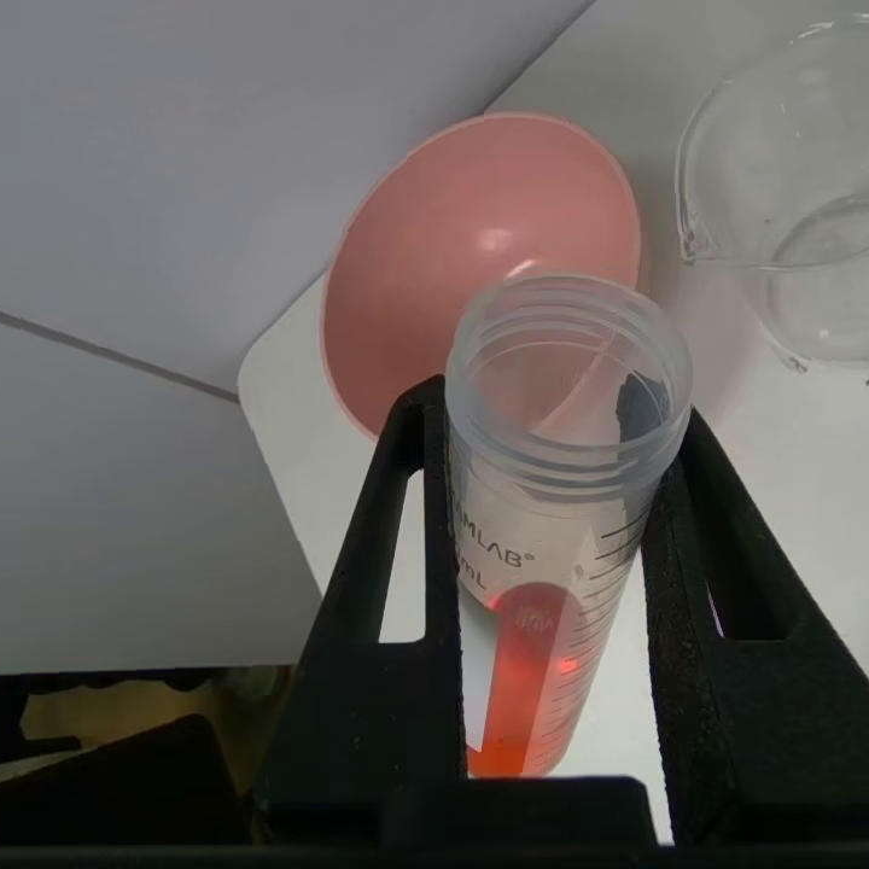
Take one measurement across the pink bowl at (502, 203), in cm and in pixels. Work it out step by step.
True span ≈ 14.6 cm
Edges: (323, 331), (617, 163)
Span in the image = √((617 − 323)² + (331 − 163)²) = 339 px
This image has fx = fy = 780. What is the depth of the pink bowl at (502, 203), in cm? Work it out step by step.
Depth = focal length × true span ÷ span in the image = 780 × 14.6 ÷ 339 = 33.6 cm
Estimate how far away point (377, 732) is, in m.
0.070
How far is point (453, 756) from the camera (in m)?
0.068
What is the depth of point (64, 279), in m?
0.385
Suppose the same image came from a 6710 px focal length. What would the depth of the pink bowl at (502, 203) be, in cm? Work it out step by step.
Depth = focal length × true span ÷ span in the image = 6710 × 14.6 ÷ 339 = 289.0 cm
